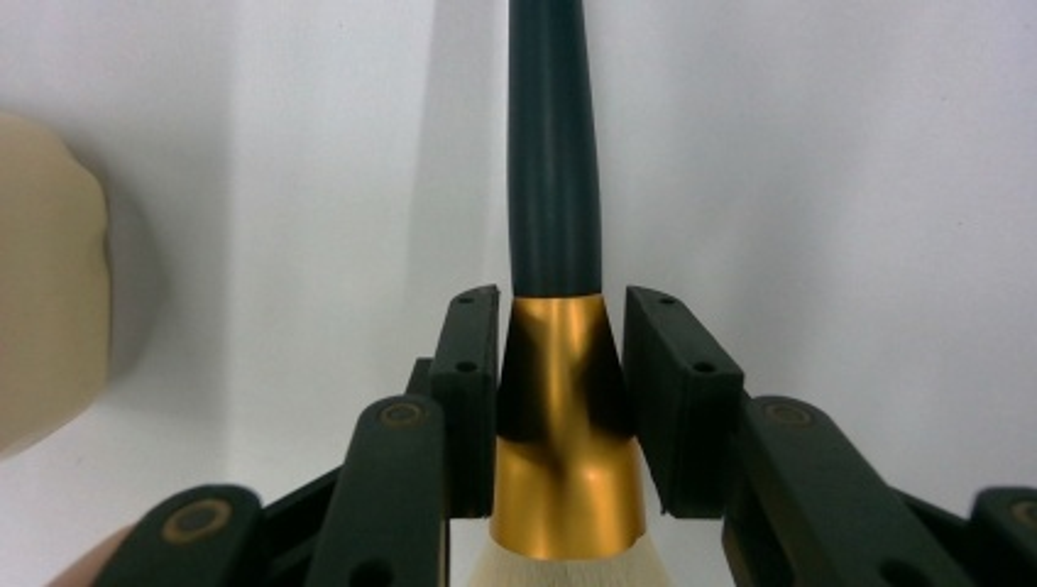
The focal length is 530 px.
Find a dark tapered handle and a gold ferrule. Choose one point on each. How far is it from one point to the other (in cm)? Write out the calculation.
Dark tapered handle: at (551, 160), depth: about 8.6 cm
Gold ferrule: at (566, 500), depth: about 7.7 cm
Difference across the image: about 5.2 cm
Depth difference = 8.6 - 7.7 = 0.9 cm
Distance = sqrt(difference across the image^2 + depth difference^2) = sqrt(5.2^2 + 0.9^2) = 5.3 cm
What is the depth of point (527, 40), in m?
0.089
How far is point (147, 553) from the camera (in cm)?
4.8
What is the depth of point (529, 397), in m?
0.080
